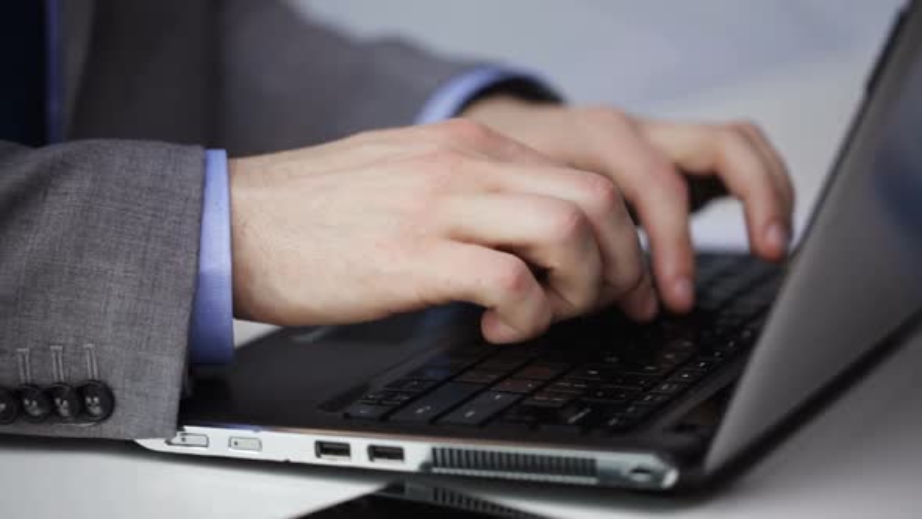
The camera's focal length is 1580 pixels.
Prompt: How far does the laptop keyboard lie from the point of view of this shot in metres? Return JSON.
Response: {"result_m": 0.632}

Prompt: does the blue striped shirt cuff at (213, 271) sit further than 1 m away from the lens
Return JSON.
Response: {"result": false}

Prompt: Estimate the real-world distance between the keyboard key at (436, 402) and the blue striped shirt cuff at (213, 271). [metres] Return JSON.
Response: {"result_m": 0.113}

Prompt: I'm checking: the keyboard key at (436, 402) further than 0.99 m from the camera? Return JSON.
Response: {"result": false}

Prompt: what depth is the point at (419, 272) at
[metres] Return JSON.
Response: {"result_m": 0.635}

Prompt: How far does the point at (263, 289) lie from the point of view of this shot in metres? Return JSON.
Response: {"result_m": 0.651}

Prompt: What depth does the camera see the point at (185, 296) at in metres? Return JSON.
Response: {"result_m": 0.613}

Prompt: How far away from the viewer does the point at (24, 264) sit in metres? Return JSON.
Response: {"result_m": 0.609}

